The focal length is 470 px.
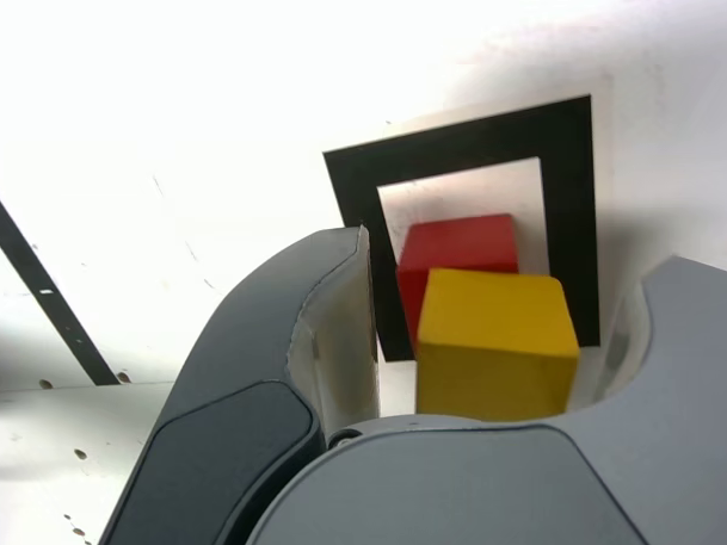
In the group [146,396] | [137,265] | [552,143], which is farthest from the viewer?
[146,396]

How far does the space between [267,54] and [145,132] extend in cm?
6.6

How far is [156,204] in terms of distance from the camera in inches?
8.35

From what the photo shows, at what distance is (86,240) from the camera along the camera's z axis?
0.231 metres

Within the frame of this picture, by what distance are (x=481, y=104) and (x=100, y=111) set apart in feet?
0.510

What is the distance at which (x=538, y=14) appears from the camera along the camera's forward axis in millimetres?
147

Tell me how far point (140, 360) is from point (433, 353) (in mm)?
209

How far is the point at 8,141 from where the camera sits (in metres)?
0.211

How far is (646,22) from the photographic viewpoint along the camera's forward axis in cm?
14.2

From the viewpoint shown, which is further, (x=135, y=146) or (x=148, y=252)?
(x=148, y=252)

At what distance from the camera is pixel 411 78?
164mm

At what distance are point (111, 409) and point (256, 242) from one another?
0.574ft

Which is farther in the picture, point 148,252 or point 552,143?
point 148,252

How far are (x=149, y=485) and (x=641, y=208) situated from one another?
6.98 inches

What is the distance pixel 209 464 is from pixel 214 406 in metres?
0.010

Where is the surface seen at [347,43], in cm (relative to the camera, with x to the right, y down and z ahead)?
(-0.5, -8.0, 16.3)

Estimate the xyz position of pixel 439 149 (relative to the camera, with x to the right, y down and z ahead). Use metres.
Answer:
(0.029, -0.046, 0.174)

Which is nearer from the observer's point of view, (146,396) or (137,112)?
(137,112)

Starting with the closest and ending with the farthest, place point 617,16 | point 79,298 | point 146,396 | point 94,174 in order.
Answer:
point 617,16 → point 94,174 → point 79,298 → point 146,396

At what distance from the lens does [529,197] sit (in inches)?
6.93

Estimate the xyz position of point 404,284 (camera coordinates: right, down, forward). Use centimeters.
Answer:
(1.4, 0.4, 15.9)

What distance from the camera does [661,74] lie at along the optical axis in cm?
14.8

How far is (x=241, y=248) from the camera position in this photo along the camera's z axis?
0.704ft
